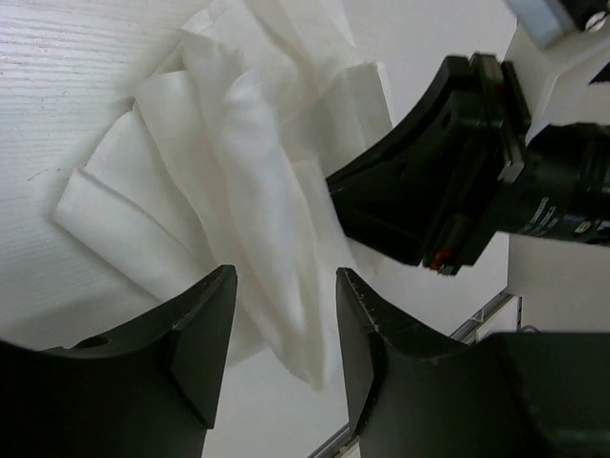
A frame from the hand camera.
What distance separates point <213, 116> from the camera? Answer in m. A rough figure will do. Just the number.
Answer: 0.21
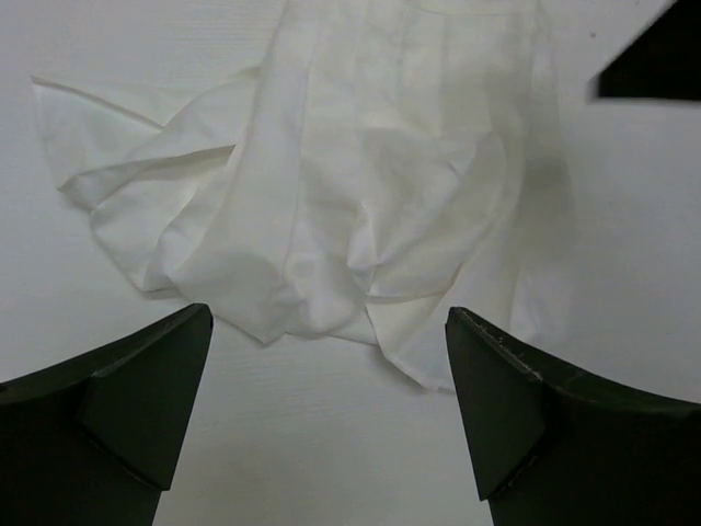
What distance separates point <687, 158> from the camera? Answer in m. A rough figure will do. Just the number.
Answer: 0.46
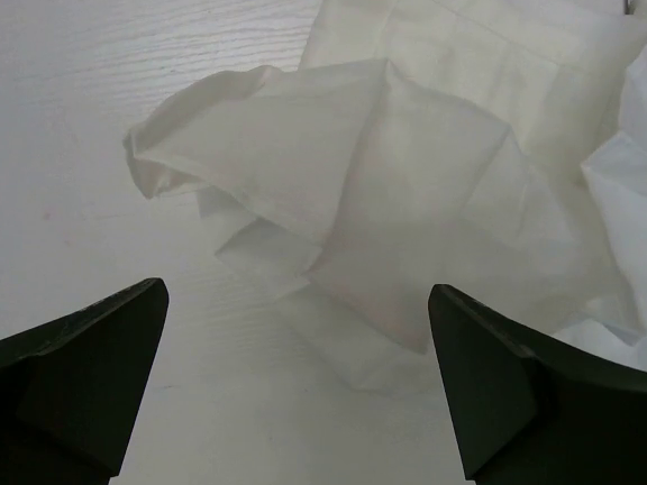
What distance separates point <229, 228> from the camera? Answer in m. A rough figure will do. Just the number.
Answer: 0.30
